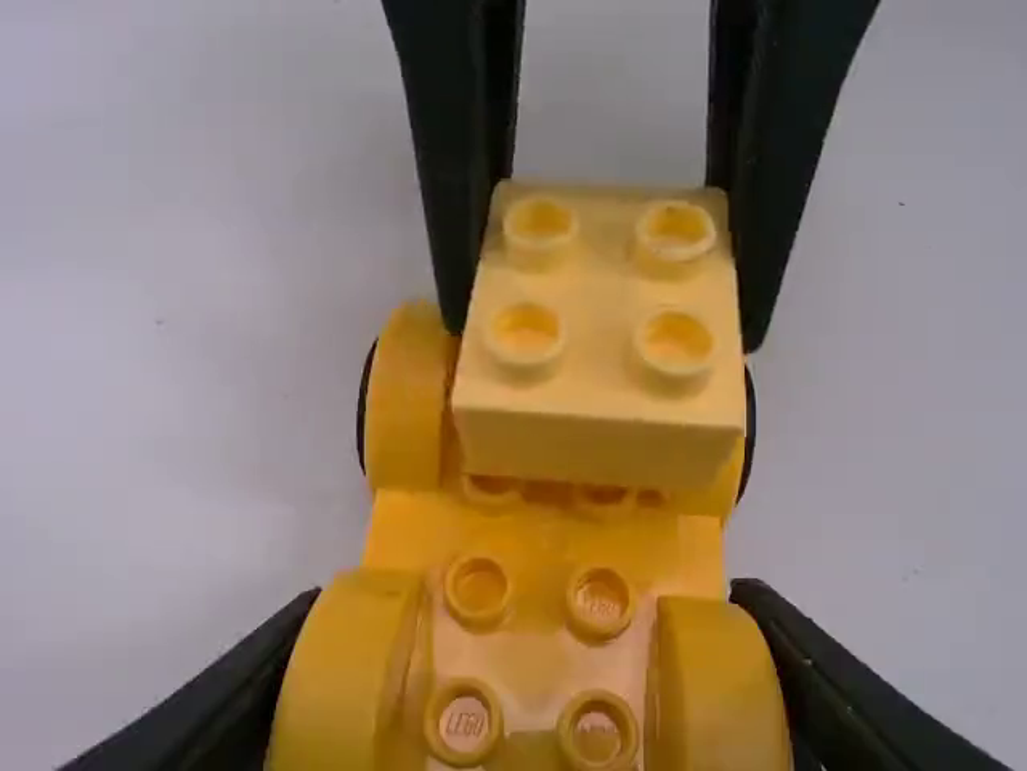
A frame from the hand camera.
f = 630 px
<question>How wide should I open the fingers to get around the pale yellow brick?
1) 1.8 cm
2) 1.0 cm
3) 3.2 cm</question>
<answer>3</answer>
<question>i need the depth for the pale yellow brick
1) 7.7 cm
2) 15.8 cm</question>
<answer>1</answer>
